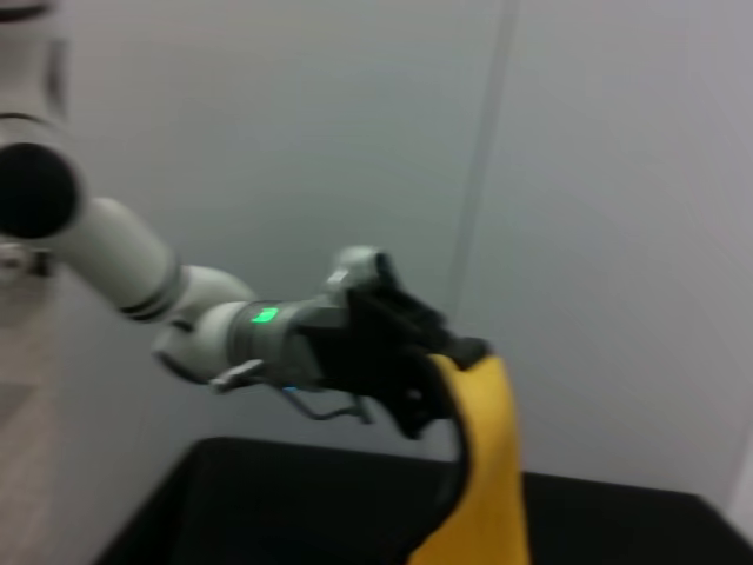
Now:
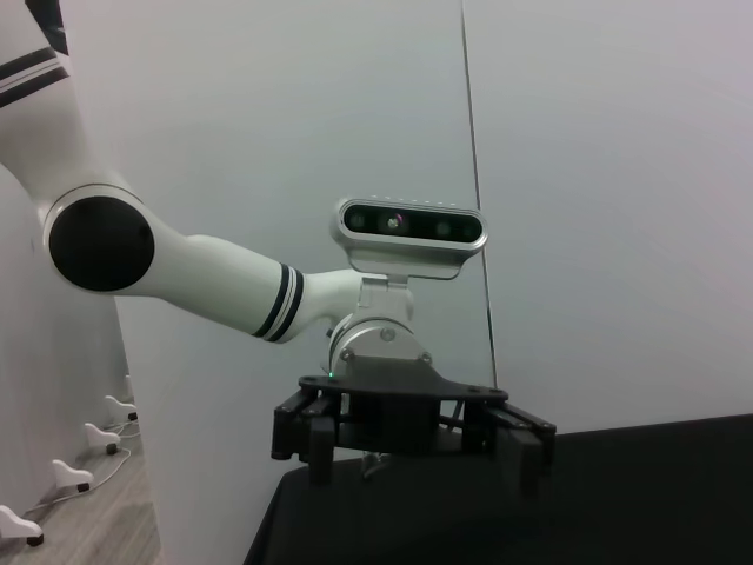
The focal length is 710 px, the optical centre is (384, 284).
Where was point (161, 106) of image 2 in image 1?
[176, 24]
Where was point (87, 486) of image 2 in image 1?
out of view
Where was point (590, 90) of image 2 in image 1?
[612, 152]
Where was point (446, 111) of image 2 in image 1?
[471, 128]
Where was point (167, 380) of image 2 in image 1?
[97, 315]
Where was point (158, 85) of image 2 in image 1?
[179, 0]
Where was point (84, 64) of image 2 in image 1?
out of view
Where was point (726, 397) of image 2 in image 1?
[633, 469]
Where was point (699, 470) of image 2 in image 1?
[599, 538]
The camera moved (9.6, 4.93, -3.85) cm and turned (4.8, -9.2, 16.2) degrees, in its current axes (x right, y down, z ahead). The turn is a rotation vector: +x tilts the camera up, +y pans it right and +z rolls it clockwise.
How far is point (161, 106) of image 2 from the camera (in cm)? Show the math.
Match in image 1: (176, 24)
Lens distortion: small
Without the rotation = (176, 24) rotated by (-4.8, 9.2, -16.2) degrees = (246, 146)
Disparity in x = 246 - 161 = 85 px
Pixels from centre = 246 - 384 = -138 px
Depth = (focal length * move right - pixels from centre * move ahead) / disparity = (710 * 9.6 - (-138) * (-3.85)) / 85 = (6816 - 531.3) / 85 = 6284.7 / 85 = 73.9 cm
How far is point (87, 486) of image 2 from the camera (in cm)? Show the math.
Match in image 1: out of view, so can't triangulate
Estimated depth ≈ 254.0 cm
